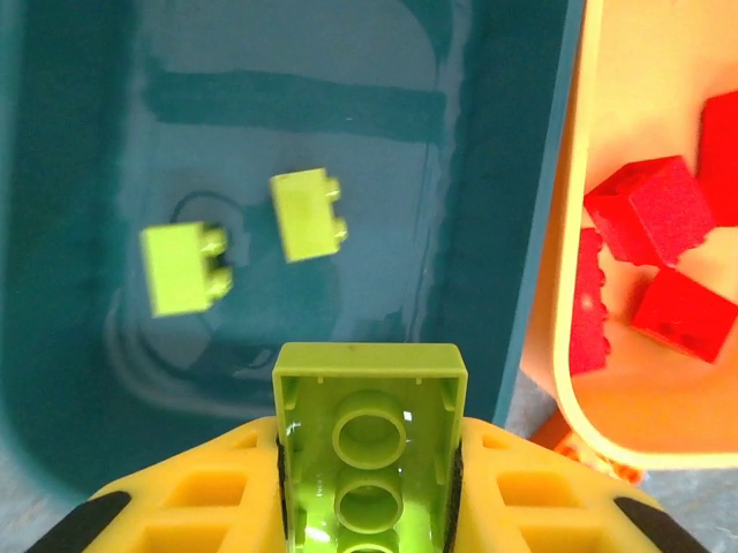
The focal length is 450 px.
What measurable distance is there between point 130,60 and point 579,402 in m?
0.240

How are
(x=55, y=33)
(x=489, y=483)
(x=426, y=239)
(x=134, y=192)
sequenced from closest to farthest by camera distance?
(x=489, y=483)
(x=55, y=33)
(x=134, y=192)
(x=426, y=239)

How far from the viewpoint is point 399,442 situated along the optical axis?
80 millimetres

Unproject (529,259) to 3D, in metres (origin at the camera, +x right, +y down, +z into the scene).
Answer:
(0.056, -0.006, 0.151)

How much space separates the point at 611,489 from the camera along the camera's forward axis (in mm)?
64

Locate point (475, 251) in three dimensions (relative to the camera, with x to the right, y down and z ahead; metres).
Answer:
(0.045, -0.010, 0.183)

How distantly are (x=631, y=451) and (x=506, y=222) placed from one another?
0.099 meters

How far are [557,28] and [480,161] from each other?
54 millimetres

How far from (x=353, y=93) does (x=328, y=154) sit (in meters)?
0.029

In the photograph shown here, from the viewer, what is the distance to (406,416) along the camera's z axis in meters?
0.081

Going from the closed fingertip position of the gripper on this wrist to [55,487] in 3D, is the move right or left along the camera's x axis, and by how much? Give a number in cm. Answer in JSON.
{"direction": "left", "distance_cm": 9.1}

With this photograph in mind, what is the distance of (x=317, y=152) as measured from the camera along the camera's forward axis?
0.643ft

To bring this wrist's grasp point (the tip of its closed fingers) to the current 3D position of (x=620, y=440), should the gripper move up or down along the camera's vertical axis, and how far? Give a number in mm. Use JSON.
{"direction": "down", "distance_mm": 29}

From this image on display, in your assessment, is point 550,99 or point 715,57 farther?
point 715,57

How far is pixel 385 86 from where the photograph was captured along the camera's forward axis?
198 millimetres

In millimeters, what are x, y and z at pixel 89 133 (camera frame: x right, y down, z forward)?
(-98, -52, 160)

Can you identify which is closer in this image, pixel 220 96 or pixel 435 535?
pixel 435 535

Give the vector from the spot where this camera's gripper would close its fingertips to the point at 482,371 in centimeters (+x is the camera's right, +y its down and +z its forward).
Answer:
(4.3, 0.0, 7.4)

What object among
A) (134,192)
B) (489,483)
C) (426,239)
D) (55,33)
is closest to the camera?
(489,483)

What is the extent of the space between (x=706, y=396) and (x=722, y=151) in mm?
121

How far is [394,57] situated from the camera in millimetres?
197

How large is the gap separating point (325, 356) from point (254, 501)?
26 mm

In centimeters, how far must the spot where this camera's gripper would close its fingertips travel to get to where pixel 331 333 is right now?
11.4

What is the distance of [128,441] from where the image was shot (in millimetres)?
164

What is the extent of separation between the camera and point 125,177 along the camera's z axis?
7.14 inches

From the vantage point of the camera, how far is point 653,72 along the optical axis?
0.719 ft

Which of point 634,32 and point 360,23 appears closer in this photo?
point 360,23
